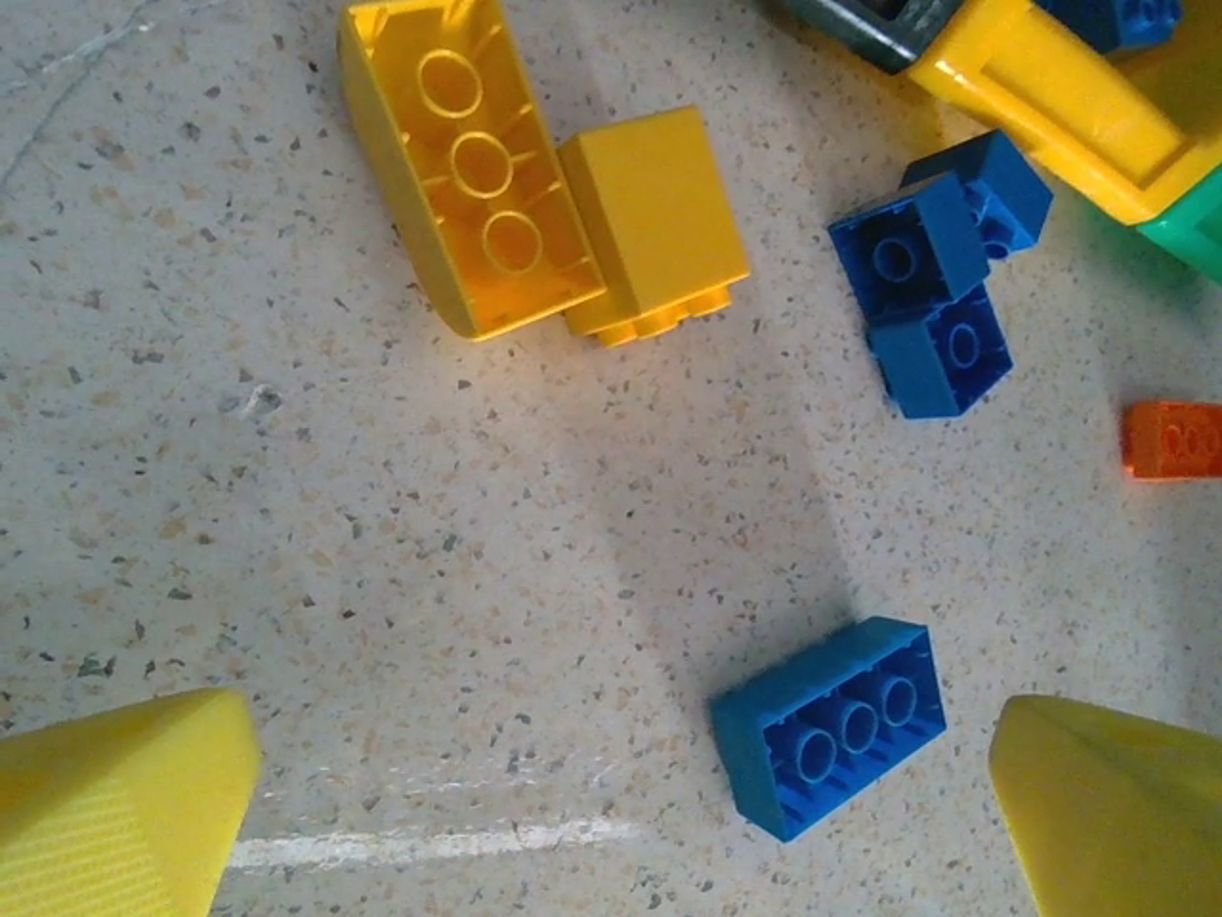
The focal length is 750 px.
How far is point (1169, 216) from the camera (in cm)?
24.9
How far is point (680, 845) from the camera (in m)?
0.194
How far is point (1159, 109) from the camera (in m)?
0.247
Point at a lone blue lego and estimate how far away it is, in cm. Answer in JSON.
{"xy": [835, 723], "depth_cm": 19.4}
